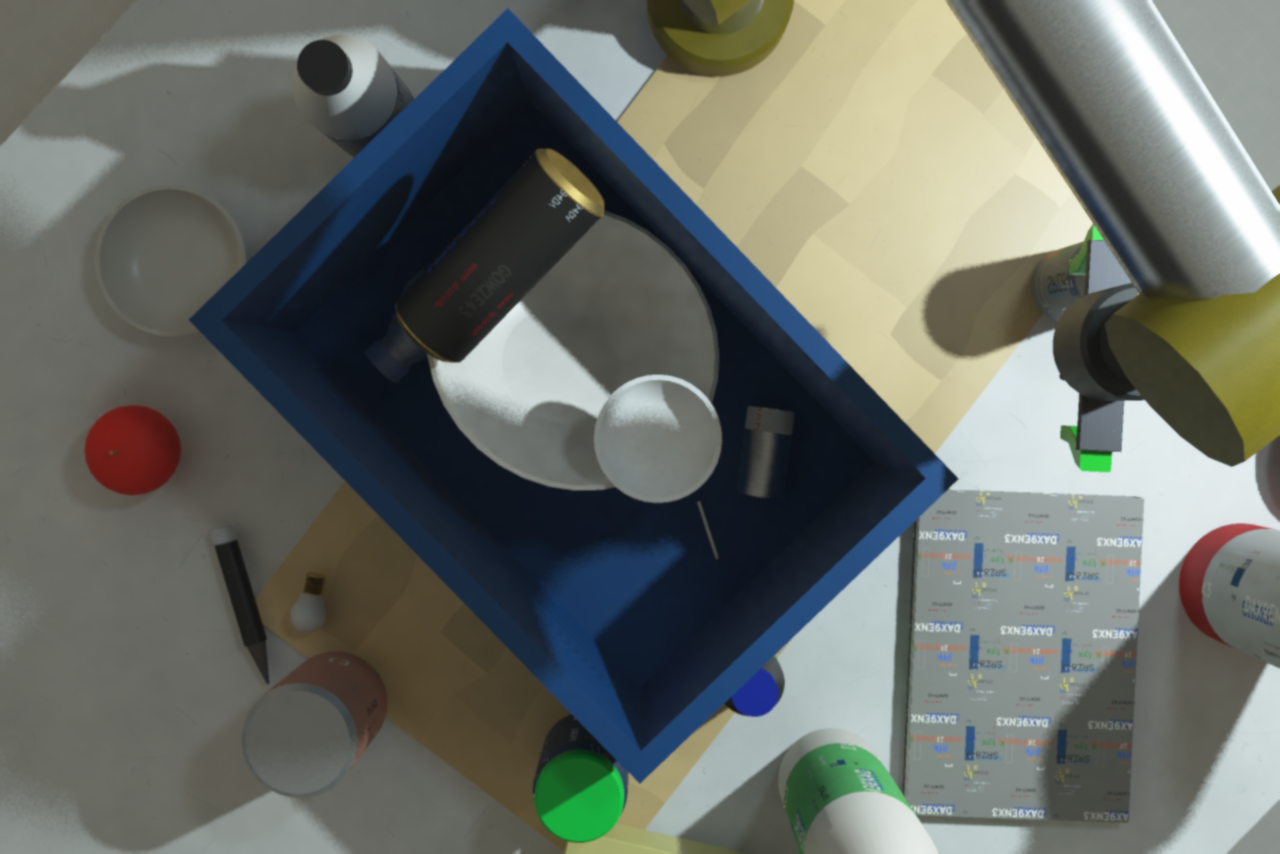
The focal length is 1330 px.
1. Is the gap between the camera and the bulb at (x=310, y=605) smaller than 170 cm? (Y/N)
Y.
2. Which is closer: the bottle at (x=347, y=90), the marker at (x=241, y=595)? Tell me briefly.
Closer: the bottle
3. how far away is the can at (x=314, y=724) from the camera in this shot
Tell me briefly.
Roughly 84.5 cm.
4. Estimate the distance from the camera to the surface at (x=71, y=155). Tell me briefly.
Estimated at 94.6 cm.
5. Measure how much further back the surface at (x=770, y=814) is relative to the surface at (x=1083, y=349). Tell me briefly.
Close to 30.4 cm.
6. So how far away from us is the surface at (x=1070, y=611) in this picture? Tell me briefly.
Somewhere near 93.9 cm.
